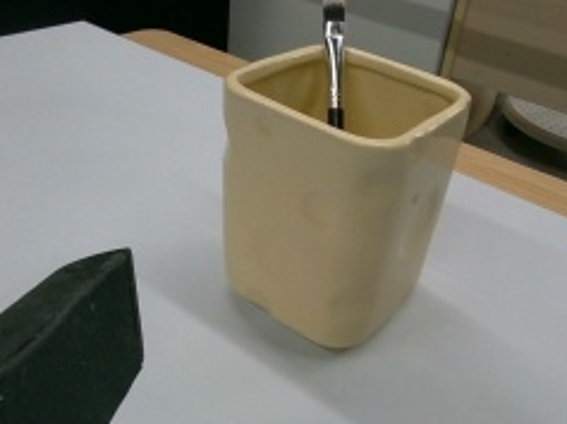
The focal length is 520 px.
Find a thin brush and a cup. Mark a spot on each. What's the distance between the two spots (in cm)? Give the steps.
Thin brush: pixel (333, 3), depth: about 23.6 cm
Cup: pixel (333, 192), depth: about 18.2 cm
Difference across the image: about 9.1 cm
Depth difference = 23.6 - 18.2 = 5.4 cm
Total distance = sqrt(difference across the image^2 + depth difference^2) = sqrt(9.1^2 + 5.4^2) = 10.6 cm
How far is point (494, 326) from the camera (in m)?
0.263
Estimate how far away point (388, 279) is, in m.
0.221
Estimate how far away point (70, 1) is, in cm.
122.6
